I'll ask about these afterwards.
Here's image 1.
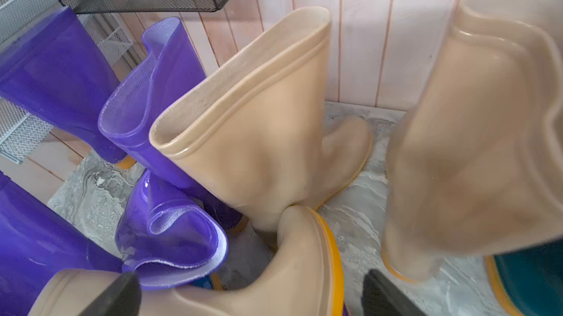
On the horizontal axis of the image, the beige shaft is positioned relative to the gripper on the right.
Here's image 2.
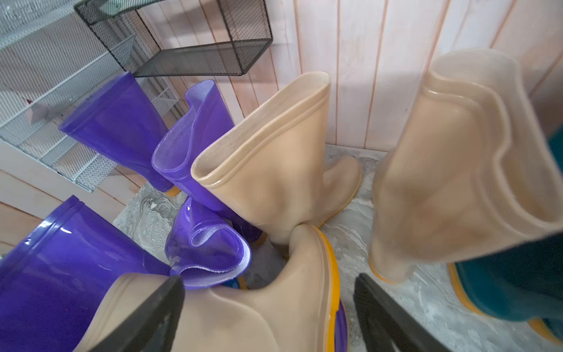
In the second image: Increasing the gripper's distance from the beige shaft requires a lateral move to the left.
